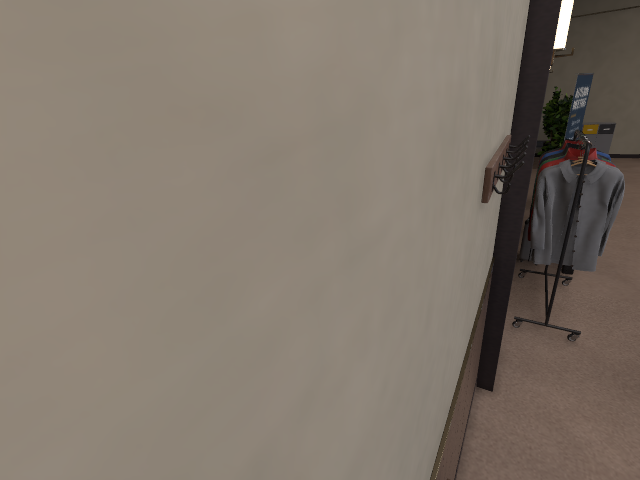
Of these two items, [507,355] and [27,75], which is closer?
[27,75]

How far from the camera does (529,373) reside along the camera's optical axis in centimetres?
239.4

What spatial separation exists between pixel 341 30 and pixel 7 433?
210mm

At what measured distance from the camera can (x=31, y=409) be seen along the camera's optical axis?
0.272 ft

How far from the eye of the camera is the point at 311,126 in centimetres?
16.9

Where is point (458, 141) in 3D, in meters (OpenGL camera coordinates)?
(0.217, 0.155, -0.514)

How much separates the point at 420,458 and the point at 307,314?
64.6 cm

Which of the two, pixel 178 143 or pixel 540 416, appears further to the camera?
pixel 540 416

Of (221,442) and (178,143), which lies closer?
(178,143)

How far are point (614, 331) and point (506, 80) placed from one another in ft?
9.17

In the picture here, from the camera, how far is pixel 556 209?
2.46 meters

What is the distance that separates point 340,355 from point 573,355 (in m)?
3.09

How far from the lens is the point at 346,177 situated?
0.21 m

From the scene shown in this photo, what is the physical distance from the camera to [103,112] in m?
0.09

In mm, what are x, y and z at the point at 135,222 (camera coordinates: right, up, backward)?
(-55, 5, -98)

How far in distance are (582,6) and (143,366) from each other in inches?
447.96

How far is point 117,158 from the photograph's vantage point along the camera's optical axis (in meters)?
0.09

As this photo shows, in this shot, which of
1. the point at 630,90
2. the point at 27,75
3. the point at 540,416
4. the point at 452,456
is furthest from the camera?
the point at 630,90

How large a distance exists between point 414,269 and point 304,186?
26.2 cm

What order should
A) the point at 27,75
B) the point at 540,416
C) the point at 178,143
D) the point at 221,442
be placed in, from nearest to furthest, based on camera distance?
the point at 27,75, the point at 178,143, the point at 221,442, the point at 540,416

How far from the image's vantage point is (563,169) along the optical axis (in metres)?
2.30

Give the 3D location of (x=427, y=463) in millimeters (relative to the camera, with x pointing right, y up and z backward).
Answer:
(251, -522, -764)

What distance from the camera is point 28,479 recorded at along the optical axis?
0.08 meters
